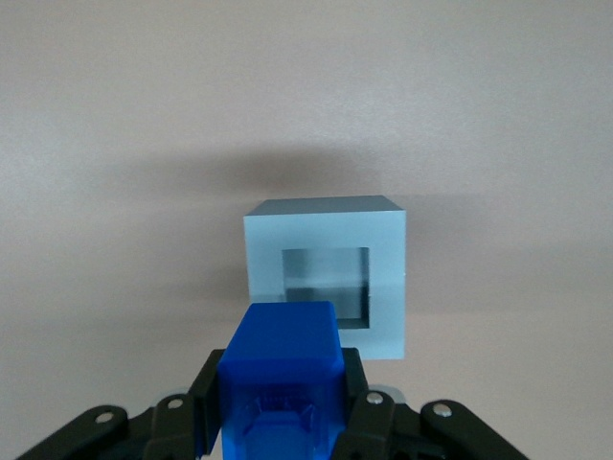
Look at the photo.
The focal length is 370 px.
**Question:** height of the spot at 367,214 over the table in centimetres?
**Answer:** 7.7cm.

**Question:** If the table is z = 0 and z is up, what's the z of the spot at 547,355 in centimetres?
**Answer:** 0.0cm.

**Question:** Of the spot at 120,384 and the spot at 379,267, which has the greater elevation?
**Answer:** The spot at 379,267.

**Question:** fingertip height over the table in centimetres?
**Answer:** 14.2cm.

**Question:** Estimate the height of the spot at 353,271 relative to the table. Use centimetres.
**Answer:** 6.9cm.

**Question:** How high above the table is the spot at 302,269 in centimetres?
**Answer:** 6.7cm.

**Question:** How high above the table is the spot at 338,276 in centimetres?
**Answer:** 6.8cm.

